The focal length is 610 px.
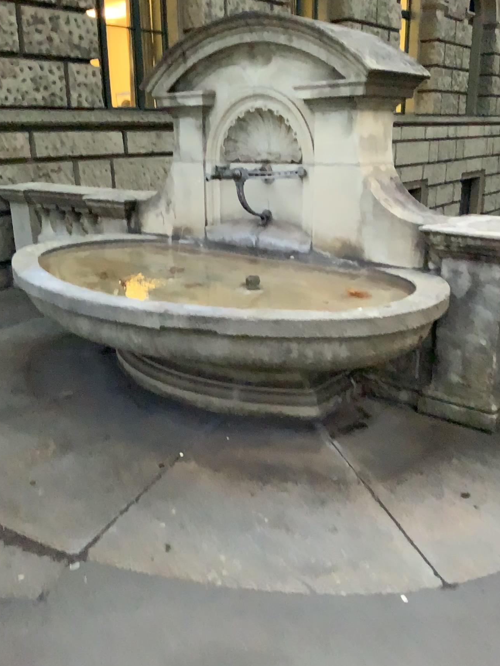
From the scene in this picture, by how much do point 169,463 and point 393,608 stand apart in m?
1.29

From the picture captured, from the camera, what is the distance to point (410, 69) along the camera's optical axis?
3.45m

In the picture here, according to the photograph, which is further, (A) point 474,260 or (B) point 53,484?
(A) point 474,260

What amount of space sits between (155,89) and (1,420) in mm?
2392

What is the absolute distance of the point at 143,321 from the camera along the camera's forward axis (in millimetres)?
2841

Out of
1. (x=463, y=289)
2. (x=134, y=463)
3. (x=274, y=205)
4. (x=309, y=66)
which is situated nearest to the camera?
(x=134, y=463)

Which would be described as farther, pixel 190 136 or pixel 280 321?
pixel 190 136

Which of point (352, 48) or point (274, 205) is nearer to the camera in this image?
point (352, 48)

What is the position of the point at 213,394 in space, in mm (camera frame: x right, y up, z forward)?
(-212, -354, 3560)

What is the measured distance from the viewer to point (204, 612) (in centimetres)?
212

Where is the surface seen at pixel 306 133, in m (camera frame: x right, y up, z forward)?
(0.34, 1.20, 3.66)

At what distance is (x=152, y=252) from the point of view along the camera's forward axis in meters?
4.72

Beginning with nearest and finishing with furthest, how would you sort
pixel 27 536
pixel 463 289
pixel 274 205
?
pixel 27 536, pixel 463 289, pixel 274 205

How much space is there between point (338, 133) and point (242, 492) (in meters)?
2.04

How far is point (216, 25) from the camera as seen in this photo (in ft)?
12.3

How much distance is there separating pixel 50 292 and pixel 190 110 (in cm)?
175

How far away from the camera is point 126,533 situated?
2512mm

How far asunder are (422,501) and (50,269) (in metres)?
2.97

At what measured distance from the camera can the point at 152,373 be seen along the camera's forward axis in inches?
145

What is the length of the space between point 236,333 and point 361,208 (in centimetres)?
132

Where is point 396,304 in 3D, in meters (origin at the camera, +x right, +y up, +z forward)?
(0.67, 0.13, 2.83)

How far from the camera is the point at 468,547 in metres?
2.42

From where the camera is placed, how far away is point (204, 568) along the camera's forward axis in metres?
2.32
